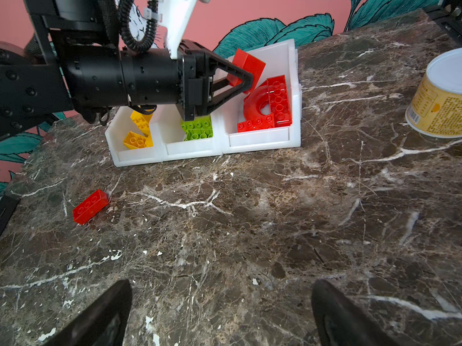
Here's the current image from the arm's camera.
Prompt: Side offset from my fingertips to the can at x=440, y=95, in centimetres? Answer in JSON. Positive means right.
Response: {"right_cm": 24.7}

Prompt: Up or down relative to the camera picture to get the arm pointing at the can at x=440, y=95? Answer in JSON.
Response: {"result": "up"}

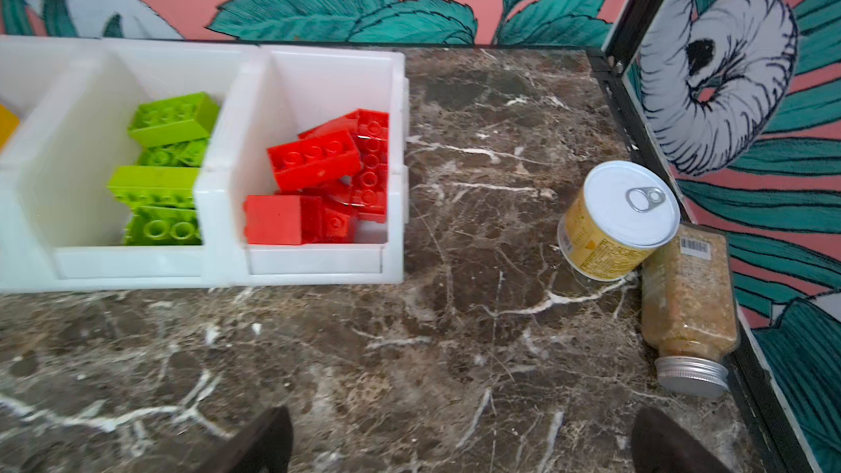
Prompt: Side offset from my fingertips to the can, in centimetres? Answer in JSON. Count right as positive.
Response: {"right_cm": 12.3}

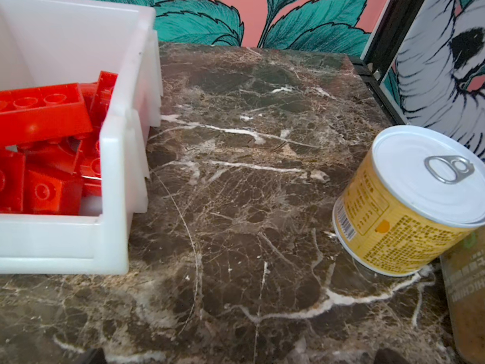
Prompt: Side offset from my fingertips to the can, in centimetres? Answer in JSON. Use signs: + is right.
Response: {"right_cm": 10.4}

